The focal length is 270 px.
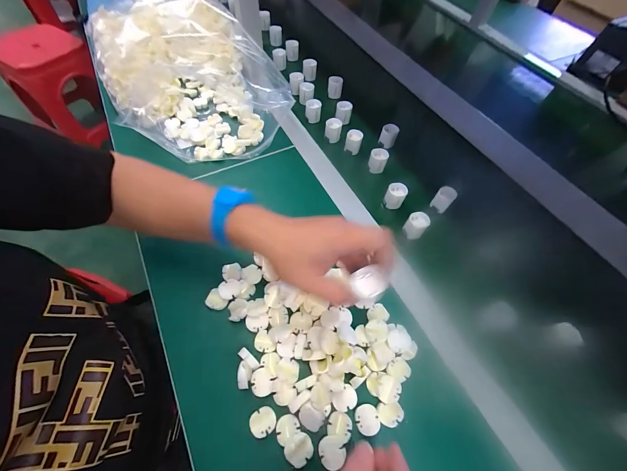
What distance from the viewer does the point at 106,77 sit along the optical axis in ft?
1.644

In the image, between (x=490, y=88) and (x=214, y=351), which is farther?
(x=490, y=88)

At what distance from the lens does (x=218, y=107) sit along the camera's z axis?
54.2 cm

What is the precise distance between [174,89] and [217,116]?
103mm

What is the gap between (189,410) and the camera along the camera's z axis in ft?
1.107

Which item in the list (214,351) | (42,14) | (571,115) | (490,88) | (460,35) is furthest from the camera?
(42,14)

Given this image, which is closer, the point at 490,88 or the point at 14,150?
the point at 14,150

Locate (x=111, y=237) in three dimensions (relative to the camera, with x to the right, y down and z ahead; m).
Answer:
(-0.391, 0.003, 0.512)

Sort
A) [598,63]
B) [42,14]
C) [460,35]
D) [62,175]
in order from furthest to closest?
[42,14]
[460,35]
[598,63]
[62,175]

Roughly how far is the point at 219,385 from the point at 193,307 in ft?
0.357

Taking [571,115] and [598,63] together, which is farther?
[571,115]

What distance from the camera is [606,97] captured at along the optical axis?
2.154 ft

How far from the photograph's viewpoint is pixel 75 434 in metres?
0.216

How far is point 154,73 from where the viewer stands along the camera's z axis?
50.8 centimetres

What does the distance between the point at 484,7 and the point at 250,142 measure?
0.887 m

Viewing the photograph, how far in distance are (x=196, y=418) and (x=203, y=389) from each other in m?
0.032

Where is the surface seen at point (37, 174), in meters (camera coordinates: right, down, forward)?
(-0.270, -0.059, 0.260)

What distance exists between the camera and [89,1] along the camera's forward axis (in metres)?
0.746

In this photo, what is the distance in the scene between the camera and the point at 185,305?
38.0cm

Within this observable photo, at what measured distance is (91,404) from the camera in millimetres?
228

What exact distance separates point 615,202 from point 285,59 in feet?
3.215

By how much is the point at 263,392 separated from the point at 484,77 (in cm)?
133.0

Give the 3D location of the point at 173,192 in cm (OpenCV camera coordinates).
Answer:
(-16.2, -4.9, 30.7)
